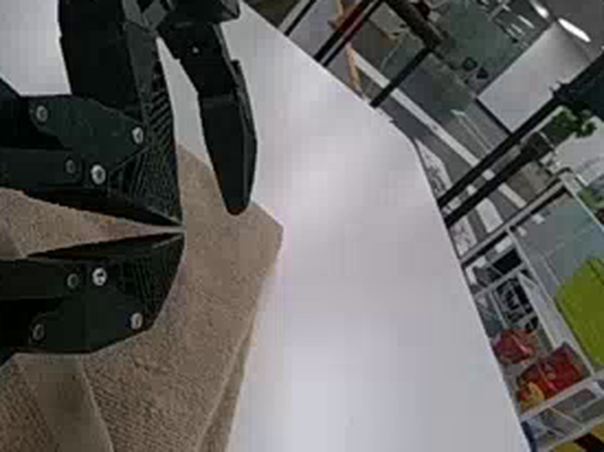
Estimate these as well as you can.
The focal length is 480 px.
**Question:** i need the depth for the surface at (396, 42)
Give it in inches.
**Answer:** Roughly 213.0 inches.

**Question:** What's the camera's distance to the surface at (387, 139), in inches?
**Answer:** Roughly 33.7 inches.

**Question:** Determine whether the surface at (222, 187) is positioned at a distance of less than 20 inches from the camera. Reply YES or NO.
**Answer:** YES.

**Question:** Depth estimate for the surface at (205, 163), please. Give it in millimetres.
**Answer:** Roughly 414 millimetres.

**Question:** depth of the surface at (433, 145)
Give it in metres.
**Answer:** Roughly 5.028 metres.

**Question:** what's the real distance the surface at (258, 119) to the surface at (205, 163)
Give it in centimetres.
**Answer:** Roughly 15.0 centimetres.

